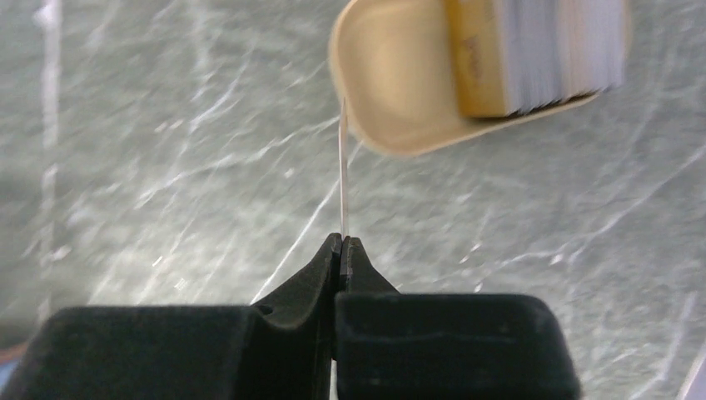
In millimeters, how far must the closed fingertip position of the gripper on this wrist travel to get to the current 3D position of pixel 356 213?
135

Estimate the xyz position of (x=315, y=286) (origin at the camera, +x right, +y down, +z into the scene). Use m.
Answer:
(-0.011, 0.022, 0.092)

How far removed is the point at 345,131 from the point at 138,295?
205 mm

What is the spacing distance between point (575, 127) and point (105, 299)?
0.396 metres

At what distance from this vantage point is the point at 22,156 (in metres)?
0.244

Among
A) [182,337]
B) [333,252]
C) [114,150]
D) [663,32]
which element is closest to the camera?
[182,337]

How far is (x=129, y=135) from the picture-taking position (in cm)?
24.9

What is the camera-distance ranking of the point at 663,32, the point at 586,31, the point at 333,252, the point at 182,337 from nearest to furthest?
the point at 182,337 < the point at 333,252 < the point at 586,31 < the point at 663,32

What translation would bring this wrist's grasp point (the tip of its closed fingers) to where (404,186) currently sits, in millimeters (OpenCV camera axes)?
(41, -28, 135)

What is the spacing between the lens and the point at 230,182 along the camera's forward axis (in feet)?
0.872

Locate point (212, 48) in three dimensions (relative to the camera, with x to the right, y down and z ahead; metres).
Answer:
(-0.099, -0.101, 0.242)

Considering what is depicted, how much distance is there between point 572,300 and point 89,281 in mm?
408

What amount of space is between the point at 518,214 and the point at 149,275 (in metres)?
0.300

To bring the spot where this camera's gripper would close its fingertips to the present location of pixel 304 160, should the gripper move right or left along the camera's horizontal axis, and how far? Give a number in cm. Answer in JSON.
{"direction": "left", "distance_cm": 3.5}

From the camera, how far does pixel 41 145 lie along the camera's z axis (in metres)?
0.243

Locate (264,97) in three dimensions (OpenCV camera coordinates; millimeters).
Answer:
(-67, -71, 254)

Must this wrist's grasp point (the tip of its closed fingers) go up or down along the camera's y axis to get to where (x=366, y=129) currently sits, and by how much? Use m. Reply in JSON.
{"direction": "up", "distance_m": 0.068}

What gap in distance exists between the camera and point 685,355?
36.8cm

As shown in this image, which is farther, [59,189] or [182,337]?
[59,189]

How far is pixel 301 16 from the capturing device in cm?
24.4

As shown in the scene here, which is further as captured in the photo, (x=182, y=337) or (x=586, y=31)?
(x=586, y=31)

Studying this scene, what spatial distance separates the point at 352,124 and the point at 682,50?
0.892 feet

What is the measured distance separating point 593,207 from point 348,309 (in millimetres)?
343

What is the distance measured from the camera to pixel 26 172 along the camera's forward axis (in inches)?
9.71

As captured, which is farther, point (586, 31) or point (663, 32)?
point (663, 32)

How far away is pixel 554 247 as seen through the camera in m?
0.316

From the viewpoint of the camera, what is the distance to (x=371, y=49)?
25.2cm
